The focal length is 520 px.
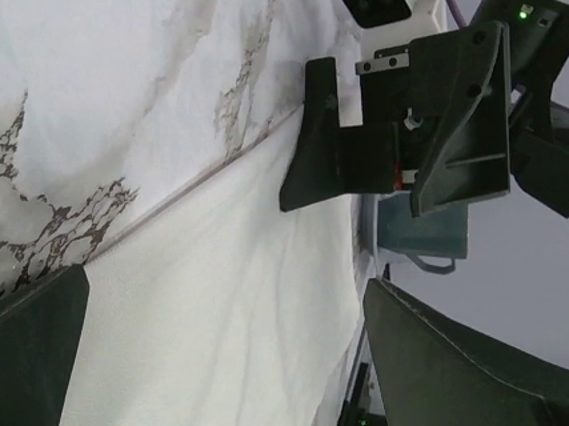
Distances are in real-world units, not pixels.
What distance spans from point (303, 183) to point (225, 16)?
0.129 metres

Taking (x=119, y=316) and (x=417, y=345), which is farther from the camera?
(x=119, y=316)

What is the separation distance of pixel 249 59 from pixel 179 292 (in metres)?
0.138

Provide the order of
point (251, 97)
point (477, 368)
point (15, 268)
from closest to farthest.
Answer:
point (477, 368) < point (15, 268) < point (251, 97)

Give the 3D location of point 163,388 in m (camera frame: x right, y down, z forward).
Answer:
(-0.049, 0.070, 0.203)

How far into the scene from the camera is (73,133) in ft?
0.498

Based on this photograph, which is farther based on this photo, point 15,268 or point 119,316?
point 119,316

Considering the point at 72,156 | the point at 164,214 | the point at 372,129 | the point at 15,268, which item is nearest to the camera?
the point at 15,268

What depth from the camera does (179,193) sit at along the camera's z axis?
21.4 centimetres

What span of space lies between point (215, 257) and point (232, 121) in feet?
0.229

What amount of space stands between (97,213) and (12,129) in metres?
0.041

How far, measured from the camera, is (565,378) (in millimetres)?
81

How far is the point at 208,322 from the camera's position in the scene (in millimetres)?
243

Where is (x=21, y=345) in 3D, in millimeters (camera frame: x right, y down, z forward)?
(-59, 30, 111)

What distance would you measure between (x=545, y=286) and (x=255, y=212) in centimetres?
65.9

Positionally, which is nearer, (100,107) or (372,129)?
(100,107)

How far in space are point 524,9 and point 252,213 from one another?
0.787 ft

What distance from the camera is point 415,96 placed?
1.153ft

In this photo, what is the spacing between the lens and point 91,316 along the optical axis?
0.524ft

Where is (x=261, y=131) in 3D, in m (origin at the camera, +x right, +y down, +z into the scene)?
(-0.014, -0.048, 0.305)

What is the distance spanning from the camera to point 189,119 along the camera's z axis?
22.2 cm

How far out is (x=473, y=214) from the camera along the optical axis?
2.596 feet

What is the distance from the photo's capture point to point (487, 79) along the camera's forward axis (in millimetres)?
301
